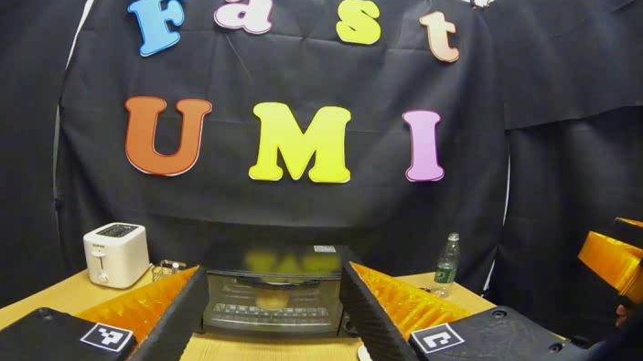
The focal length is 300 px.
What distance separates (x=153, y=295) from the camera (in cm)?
10.2

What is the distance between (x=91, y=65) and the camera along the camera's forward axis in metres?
0.706

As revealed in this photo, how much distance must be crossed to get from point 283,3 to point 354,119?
57.3 centimetres

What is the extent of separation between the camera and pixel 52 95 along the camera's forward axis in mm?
611

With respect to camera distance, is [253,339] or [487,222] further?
[487,222]

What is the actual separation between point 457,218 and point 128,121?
3.869 ft

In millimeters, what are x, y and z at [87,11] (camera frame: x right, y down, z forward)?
(-908, -732, 676)

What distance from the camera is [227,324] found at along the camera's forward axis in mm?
450

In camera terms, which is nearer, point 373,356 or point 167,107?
point 373,356

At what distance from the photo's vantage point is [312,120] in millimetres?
908

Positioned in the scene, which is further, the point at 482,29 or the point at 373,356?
the point at 482,29

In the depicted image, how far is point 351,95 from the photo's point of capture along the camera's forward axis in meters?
0.948

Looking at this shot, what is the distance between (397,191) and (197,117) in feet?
2.287

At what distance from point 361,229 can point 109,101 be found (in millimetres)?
964

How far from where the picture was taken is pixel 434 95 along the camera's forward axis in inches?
37.94

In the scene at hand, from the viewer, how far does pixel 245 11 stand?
862mm

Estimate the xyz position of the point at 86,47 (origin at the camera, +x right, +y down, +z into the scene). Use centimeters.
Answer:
(-83.9, -51.9, 69.0)
